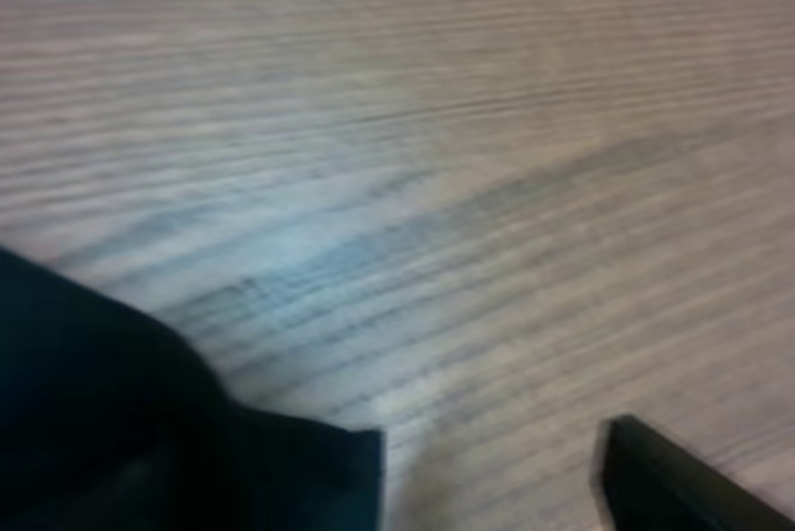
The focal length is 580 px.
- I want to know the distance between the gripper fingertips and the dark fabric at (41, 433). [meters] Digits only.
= 0.100
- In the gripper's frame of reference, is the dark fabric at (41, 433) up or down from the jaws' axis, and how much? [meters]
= 0.033 down
